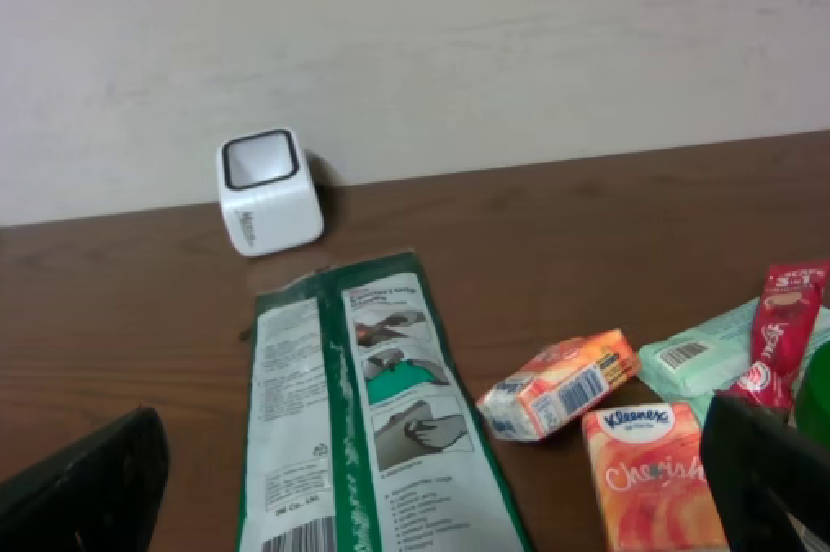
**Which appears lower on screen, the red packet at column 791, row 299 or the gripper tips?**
The gripper tips are lower in the photo.

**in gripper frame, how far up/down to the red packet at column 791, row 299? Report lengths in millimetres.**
The gripper's vertical error to the red packet at column 791, row 299, expressed in its own frame, is 74 mm down.

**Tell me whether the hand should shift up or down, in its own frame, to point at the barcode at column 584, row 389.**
In the gripper frame, pointing straight at the barcode at column 584, row 389 requires the gripper to move down.

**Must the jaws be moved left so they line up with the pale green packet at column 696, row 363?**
no

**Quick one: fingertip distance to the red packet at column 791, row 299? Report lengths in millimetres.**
Distance is 289 mm.

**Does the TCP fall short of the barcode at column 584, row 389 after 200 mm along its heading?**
no

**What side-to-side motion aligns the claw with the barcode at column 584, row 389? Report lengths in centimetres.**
From here, 7.8 cm to the right.

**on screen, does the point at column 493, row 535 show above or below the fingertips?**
In the picture, the point at column 493, row 535 is below the fingertips.

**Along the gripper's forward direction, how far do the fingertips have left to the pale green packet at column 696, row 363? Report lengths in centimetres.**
The pale green packet at column 696, row 363 is 16.7 cm ahead.

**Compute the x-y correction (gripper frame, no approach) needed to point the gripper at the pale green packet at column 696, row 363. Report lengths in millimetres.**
The gripper should go 147 mm to the right and 102 mm down.

